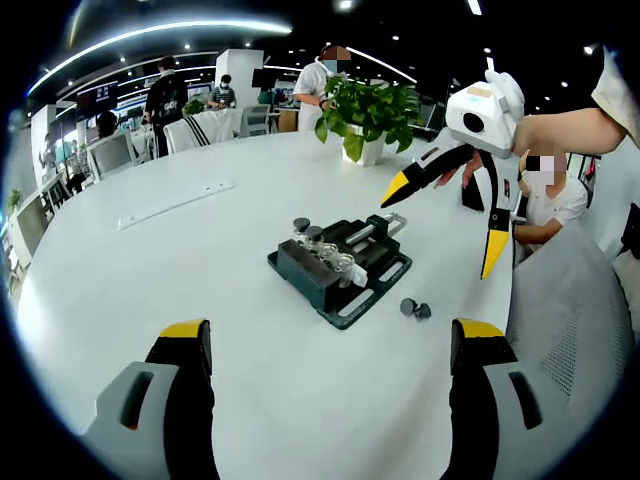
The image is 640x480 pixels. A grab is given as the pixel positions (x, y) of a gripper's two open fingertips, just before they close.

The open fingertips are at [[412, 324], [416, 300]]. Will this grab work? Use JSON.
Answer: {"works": true}

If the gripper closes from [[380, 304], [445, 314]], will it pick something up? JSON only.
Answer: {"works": true}

